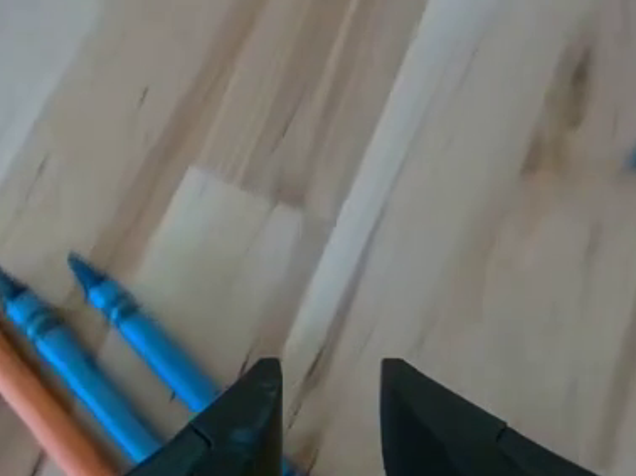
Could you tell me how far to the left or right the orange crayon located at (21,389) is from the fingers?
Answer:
7.5 centimetres to the left.
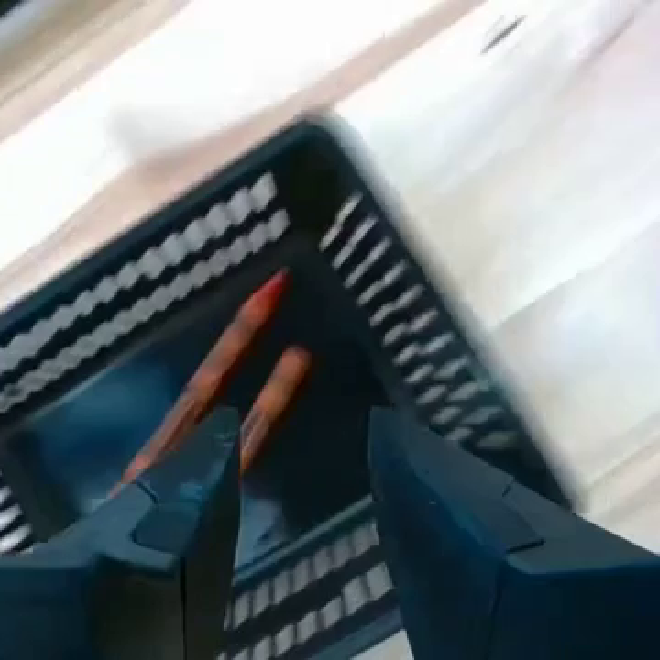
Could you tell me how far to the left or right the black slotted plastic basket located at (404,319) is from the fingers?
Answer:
2.9 centimetres to the right.
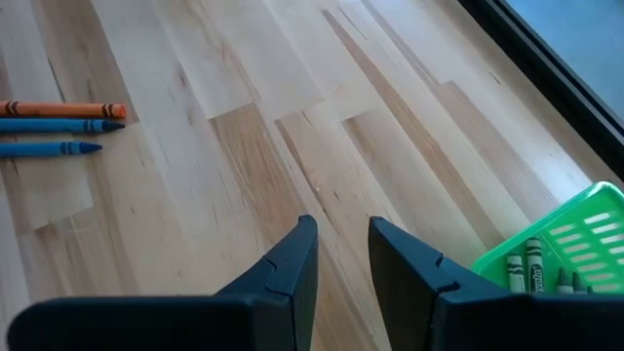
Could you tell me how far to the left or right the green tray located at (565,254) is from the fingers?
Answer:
16.1 centimetres to the right.
